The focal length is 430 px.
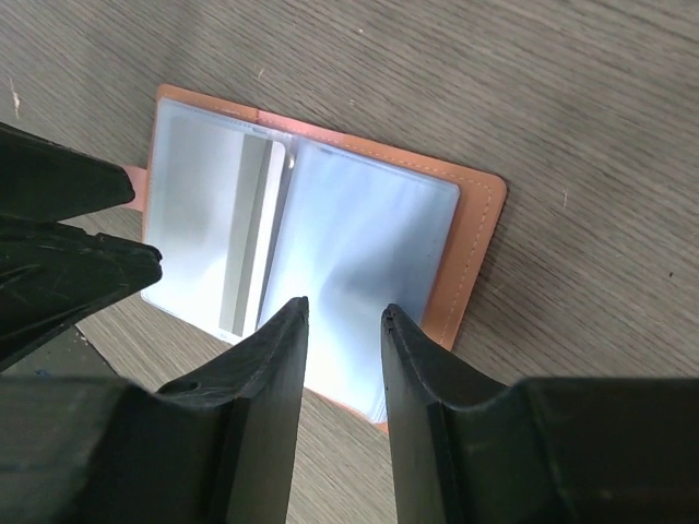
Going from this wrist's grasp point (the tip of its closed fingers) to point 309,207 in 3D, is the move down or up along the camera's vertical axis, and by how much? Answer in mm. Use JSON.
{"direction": "up", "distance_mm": 38}

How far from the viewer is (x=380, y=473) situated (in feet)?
0.571

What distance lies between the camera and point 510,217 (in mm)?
133

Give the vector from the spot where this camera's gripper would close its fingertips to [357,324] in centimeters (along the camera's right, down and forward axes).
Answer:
(0.5, 0.6, 1.1)

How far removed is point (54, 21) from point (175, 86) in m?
0.097

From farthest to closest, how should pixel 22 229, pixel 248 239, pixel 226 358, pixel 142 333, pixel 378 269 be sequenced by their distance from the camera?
pixel 142 333 > pixel 248 239 > pixel 378 269 > pixel 22 229 > pixel 226 358

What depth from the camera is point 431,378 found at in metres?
0.082

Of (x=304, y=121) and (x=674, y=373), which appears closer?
(x=674, y=373)

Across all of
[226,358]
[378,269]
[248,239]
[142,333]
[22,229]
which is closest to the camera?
[226,358]

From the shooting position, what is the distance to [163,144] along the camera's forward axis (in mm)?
189

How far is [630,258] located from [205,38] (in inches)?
6.97

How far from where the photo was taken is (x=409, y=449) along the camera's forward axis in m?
0.080

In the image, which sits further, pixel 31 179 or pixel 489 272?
pixel 31 179

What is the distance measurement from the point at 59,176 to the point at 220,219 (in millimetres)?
64

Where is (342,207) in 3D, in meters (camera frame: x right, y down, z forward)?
(-0.003, -0.019, 0.153)

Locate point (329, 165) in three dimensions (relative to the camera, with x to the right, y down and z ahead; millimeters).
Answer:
(-8, -34, 152)

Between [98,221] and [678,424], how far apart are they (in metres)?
0.262

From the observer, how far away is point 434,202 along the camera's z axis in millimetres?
139

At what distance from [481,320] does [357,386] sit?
0.057 metres

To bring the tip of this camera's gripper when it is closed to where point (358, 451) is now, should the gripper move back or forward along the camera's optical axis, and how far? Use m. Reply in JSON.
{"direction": "forward", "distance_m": 0.028}

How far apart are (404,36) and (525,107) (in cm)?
4.6

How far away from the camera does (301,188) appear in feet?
0.517

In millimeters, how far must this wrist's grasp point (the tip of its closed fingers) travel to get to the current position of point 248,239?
53

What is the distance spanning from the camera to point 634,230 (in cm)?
11.8

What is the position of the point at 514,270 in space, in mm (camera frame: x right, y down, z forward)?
(52, 3, 135)

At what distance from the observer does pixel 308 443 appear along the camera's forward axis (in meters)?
0.190

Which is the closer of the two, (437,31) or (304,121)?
(437,31)
